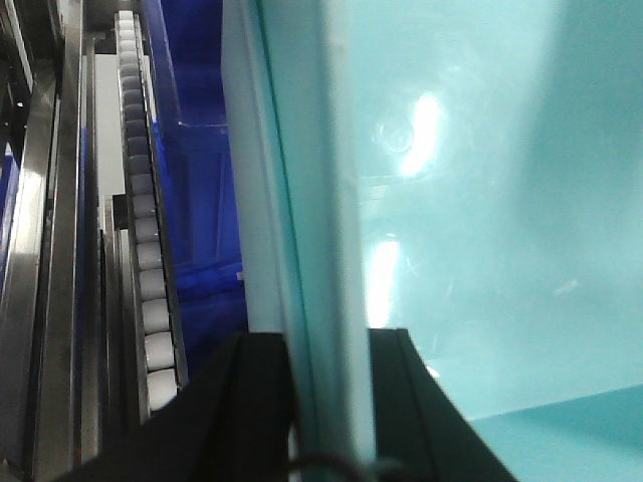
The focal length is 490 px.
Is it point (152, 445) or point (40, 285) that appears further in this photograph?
point (40, 285)

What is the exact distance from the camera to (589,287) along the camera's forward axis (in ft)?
0.73

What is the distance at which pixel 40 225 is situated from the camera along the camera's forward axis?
46.3cm

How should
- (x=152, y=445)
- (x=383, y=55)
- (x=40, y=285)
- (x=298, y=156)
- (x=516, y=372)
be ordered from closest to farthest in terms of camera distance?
(x=152, y=445) → (x=298, y=156) → (x=383, y=55) → (x=516, y=372) → (x=40, y=285)

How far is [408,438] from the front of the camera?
7.2cm

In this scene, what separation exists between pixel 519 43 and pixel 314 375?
0.17 m

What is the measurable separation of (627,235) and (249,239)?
0.584 feet

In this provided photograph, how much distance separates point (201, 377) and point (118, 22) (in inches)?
32.43

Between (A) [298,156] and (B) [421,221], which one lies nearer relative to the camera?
(A) [298,156]

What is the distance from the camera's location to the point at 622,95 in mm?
219

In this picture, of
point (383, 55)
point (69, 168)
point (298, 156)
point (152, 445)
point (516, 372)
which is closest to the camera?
point (152, 445)

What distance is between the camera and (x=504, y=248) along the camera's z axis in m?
0.21

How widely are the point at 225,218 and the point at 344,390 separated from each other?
502mm

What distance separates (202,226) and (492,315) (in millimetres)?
411

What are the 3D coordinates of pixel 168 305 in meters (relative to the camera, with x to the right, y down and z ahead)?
(-0.130, 0.081, 0.462)

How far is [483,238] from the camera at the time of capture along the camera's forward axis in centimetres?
20.7

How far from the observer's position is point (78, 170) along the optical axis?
512 millimetres

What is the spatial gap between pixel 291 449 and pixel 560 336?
0.18 metres

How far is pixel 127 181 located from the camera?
0.56 metres

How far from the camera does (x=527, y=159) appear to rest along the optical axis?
20.8 centimetres

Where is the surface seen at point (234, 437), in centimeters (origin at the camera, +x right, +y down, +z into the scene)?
(-1.1, 3.3, 7.6)

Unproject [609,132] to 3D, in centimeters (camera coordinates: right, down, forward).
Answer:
(13.3, -3.9, 22.0)
